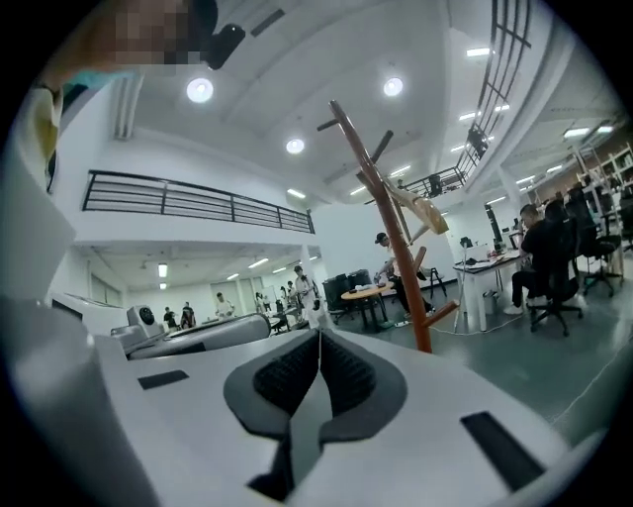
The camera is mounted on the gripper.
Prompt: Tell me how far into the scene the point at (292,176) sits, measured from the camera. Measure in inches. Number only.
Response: 222.4

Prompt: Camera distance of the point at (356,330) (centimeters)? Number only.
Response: 296.7

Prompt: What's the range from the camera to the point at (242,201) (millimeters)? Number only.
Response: 3796

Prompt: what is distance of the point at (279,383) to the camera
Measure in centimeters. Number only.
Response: 7.2

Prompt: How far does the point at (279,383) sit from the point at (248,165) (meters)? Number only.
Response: 5.750

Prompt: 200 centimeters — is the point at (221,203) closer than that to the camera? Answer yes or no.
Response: No

